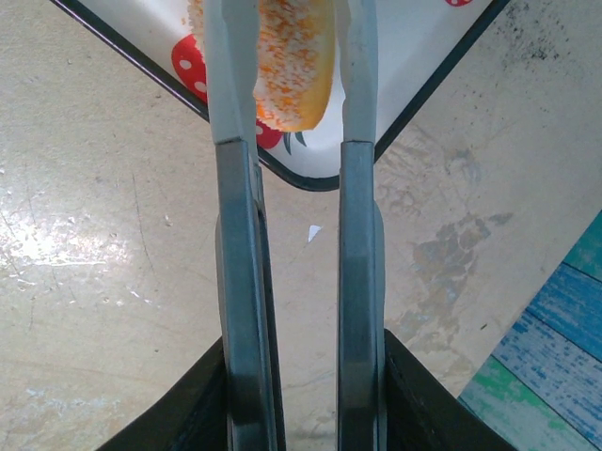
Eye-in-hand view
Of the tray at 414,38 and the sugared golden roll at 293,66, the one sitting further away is the tray.
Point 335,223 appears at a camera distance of 26.6 centimeters.
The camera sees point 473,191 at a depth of 31.3 centimeters.
